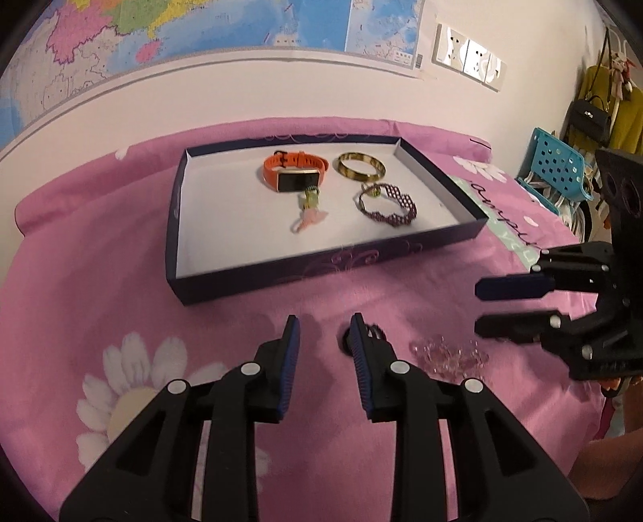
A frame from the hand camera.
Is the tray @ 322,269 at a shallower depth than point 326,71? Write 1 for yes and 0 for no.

1

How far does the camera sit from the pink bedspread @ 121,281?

Approximately 0.151 m.

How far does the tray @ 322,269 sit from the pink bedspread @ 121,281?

Estimated: 0.167 m.

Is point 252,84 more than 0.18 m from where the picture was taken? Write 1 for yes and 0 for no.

1

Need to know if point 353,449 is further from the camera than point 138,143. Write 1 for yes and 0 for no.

0

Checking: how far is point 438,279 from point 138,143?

Approximately 0.407 m.

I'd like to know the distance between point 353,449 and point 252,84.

Best guess: 0.396 m.

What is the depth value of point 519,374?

That's 0.134 m.

